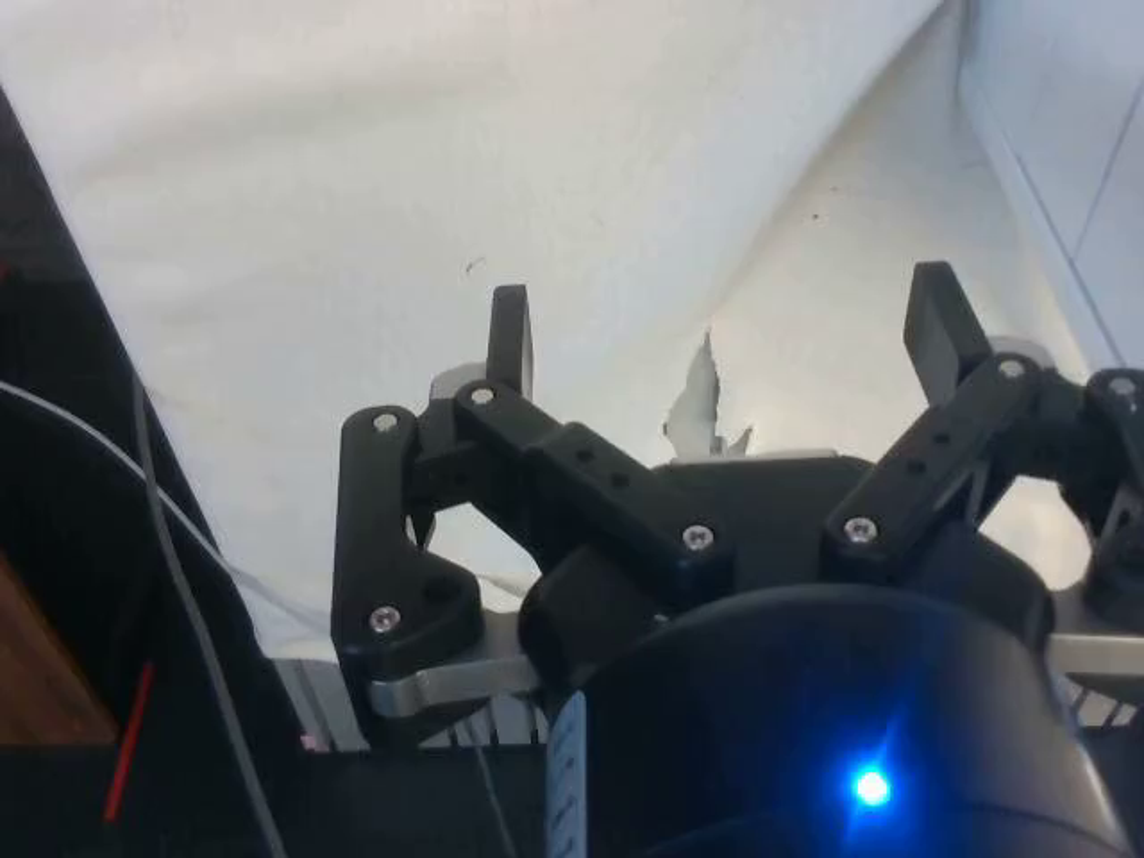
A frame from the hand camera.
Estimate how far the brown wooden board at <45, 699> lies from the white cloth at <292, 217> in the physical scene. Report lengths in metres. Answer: 1.162m
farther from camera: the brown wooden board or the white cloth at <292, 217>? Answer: The brown wooden board
